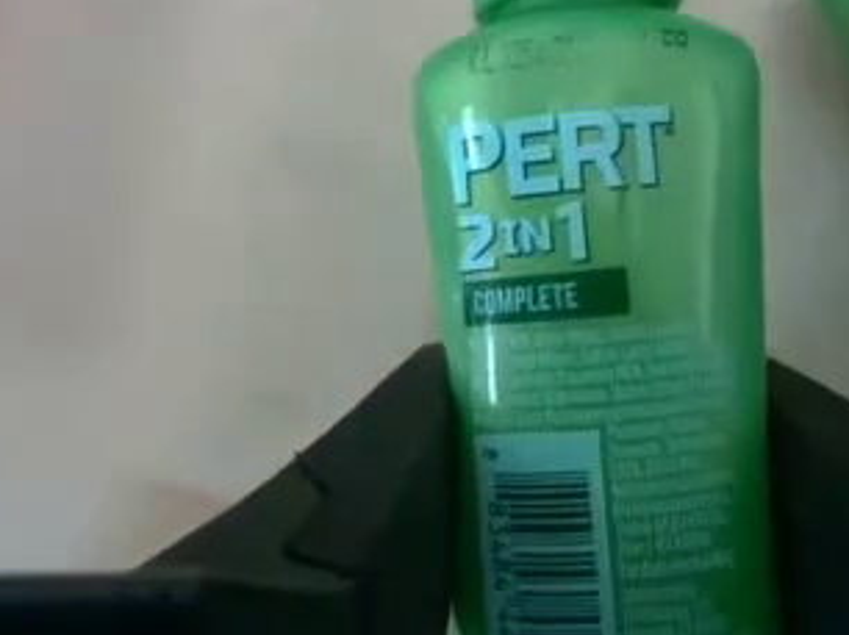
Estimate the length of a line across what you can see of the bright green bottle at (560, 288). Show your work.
Actual span: about 3.2 cm
Endpoints: (437, 295), (761, 277)
Apparent span = sqrt((761 - 437)^2 + (295 - 277)^2) = 324 px
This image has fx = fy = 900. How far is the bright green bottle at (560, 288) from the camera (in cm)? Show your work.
Depth = focal length * actual span / apparent span = 900 * 3.2 / 324 = 8.9 cm
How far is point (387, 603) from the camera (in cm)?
6.5
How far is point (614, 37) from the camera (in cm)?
8.5
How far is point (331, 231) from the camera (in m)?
0.134
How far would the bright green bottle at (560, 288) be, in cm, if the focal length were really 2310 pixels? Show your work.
Depth = focal length * actual span / apparent span = 2310 * 3.2 / 324 = 22.8 cm
